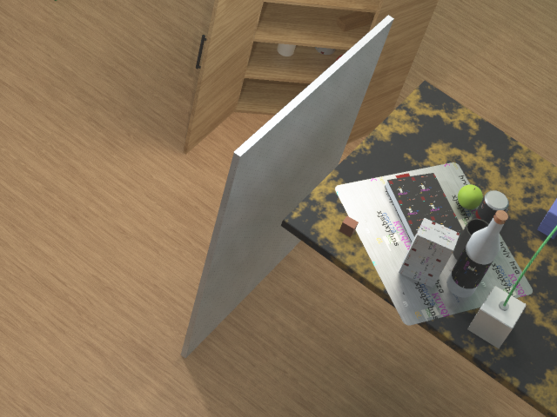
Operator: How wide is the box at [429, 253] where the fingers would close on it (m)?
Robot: 0.10 m
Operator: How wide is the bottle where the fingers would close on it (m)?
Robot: 0.07 m
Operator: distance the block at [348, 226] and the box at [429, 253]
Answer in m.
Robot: 0.23 m
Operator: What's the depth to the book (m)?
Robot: 3.02 m
